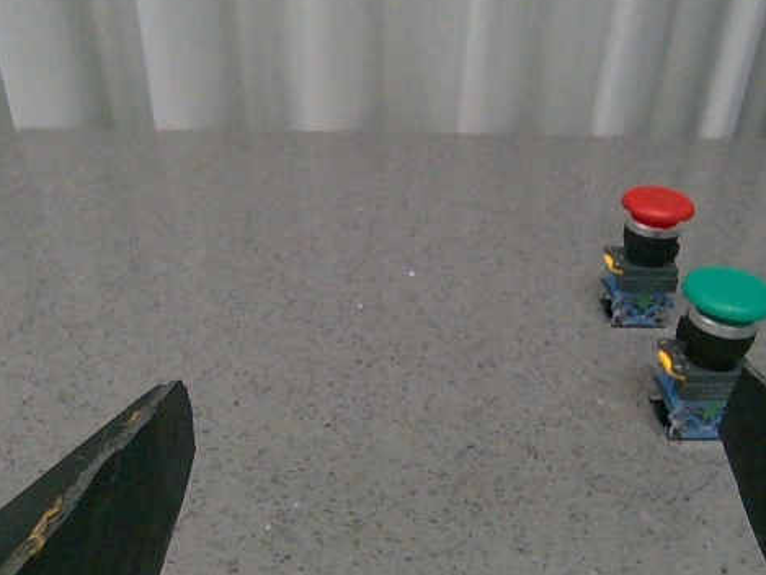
Give me the side offset to the red-capped button located at (649,255), measured from the fingertips. 13.6 centimeters to the right.
For alignment with the green-capped button located at (714,350), would you move the gripper left or right? Right.
tcp to the red-capped button located at (649,255) along the approach axis, how far 23.5 centimeters.
How far past the fingertips, in the pointing direction, is the green-capped button located at (714,350)? 14.4 centimeters.
